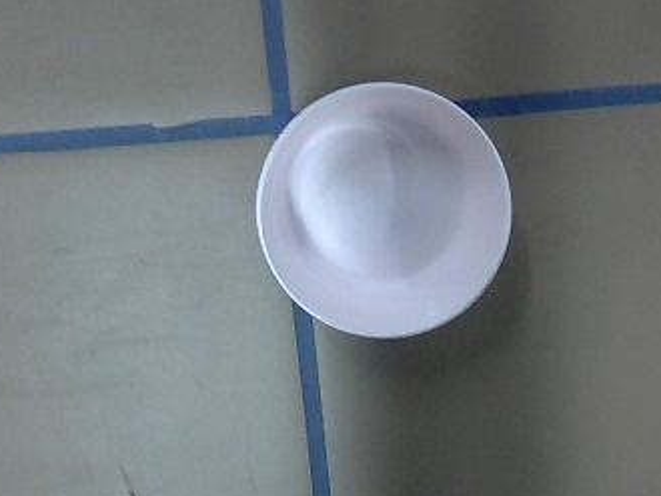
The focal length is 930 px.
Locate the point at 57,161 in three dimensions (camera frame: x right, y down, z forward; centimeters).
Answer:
(-13.4, -4.3, 47.1)

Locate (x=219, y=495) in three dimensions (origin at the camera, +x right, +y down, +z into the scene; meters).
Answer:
(-0.061, 0.135, 0.508)

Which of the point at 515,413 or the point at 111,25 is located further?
the point at 515,413

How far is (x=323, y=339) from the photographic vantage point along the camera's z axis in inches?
19.31

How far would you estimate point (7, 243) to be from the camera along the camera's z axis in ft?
1.572

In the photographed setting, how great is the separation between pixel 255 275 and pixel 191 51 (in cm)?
11.5

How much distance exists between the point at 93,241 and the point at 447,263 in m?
0.179

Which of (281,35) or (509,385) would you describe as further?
(509,385)

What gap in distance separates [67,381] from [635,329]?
0.994 ft

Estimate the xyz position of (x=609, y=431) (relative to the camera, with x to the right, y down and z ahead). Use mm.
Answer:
(154, 101, 501)

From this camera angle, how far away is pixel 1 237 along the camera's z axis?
47.8 cm

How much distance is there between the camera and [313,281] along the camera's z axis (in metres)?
0.463

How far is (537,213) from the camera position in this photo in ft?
1.565

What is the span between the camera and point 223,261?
1.581 ft

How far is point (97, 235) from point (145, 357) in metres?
0.068

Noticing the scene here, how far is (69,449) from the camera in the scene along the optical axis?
50.2 centimetres

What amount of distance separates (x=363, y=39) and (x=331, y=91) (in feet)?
0.097

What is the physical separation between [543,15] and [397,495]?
266 millimetres

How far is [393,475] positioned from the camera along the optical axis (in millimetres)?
506

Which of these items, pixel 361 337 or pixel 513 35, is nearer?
pixel 513 35

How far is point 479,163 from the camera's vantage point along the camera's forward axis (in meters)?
0.440
